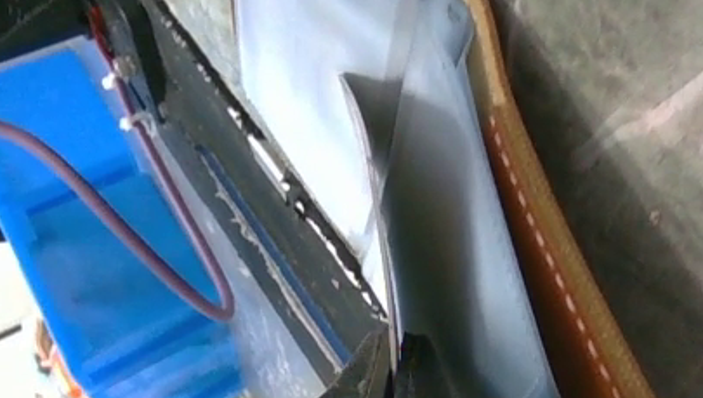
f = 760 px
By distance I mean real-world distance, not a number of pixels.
What is the distance between point (292,49) and point (443,58), measured point to point? A rough figure will do. Answer in a sentence.
The segment joining point (292,49) and point (443,58) has a length of 6 cm.
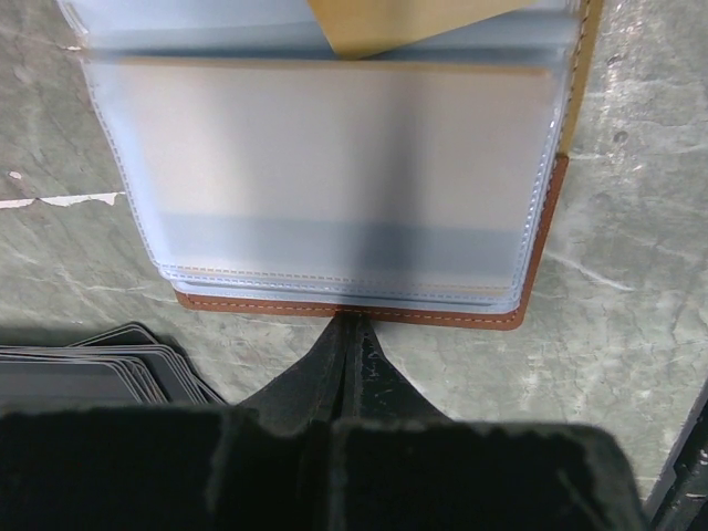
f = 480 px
What is the distance between point (687,266) and point (145,44), measured point to point? A rough figure will do. Answer in a sentence.
The segment joining point (687,266) and point (145,44) has a length of 14 cm.
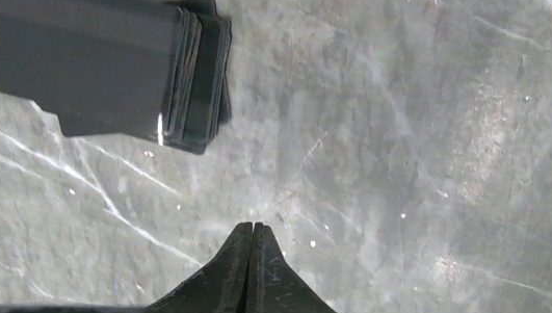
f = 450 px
What is the distance between point (465,76) and point (432,137), measured point to point? A rough figure will do. Answer in a sentence.
The segment joining point (465,76) and point (432,137) has a length of 3 cm.
